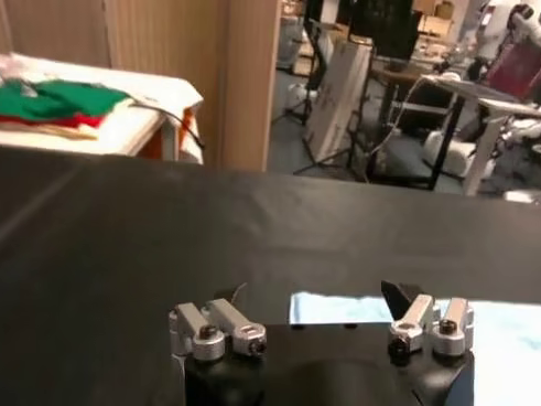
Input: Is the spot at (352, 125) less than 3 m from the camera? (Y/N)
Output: Y
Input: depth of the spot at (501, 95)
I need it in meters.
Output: 1.54 m
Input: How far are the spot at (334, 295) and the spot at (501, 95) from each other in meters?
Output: 1.65 m
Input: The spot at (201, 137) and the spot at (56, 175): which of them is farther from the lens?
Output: The spot at (201, 137)
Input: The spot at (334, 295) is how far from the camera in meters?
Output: 0.35 m
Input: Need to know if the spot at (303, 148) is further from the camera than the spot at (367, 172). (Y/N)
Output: Y
